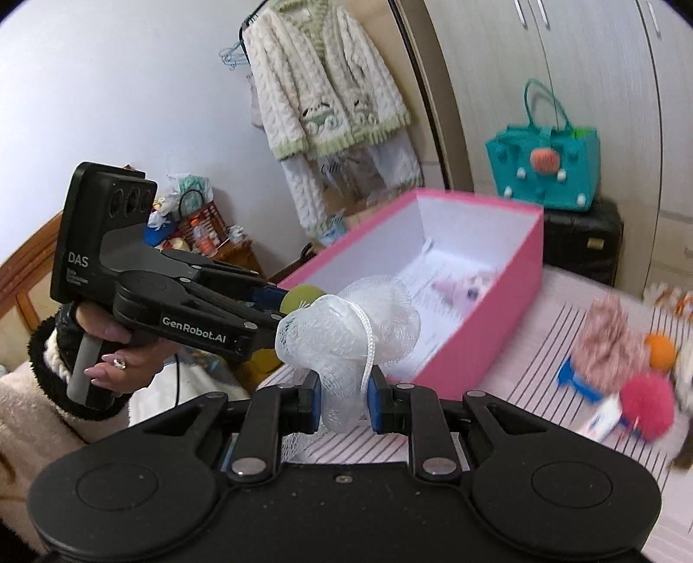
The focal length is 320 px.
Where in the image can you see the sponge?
(299,299)

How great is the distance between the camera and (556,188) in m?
0.69

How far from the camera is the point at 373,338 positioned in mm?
139

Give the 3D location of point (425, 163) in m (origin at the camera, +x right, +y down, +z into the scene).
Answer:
(0.360, -0.606, 1.301)

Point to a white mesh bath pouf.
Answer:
[351,321]

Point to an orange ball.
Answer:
[661,351]

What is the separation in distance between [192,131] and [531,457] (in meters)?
1.67

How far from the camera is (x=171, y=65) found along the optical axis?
1.05 m

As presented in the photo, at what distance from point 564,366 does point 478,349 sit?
0.333 feet

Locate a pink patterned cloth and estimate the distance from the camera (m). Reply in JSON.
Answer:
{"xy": [607, 342], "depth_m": 0.218}

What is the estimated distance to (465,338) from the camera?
0.771 feet

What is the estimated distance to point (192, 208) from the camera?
1338 millimetres

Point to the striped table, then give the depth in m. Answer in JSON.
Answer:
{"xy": [542, 347], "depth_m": 0.308}

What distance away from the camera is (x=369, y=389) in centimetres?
12.5

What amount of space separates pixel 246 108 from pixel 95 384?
1.62 metres

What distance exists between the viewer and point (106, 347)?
0.546ft

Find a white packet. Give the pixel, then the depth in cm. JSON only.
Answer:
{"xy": [602, 420], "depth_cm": 18.2}

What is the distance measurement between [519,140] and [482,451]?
2.890 feet

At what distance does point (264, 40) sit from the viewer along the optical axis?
0.80 metres

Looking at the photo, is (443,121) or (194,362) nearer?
(194,362)

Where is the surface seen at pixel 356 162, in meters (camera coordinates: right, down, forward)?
(0.065, -0.693, 1.504)

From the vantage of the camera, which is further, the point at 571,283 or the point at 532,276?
the point at 571,283

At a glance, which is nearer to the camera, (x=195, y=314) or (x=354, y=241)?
(x=195, y=314)
